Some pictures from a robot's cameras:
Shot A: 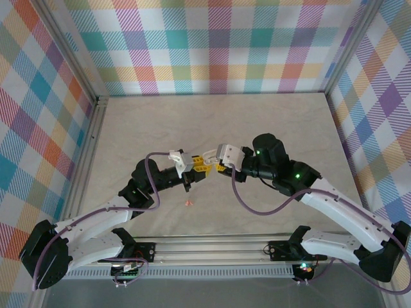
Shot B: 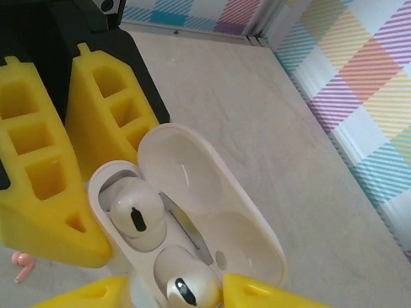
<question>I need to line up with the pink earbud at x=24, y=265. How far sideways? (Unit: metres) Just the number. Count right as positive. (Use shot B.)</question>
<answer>-0.150</answer>
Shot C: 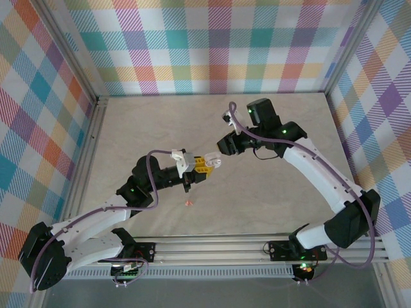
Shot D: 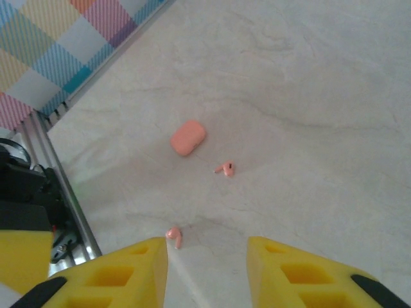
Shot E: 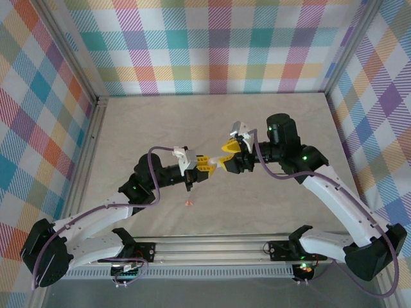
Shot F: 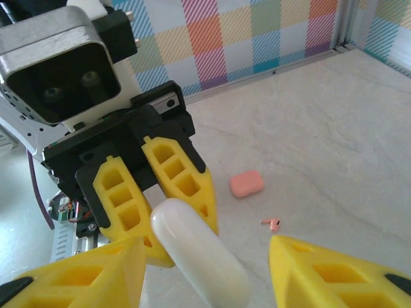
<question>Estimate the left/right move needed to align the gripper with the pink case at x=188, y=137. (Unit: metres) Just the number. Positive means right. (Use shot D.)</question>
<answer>-0.026</answer>
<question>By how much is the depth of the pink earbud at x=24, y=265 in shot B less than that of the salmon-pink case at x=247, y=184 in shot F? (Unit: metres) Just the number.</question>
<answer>0.118</answer>
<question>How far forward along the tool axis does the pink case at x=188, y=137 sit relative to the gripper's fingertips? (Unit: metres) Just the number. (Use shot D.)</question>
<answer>0.312</answer>
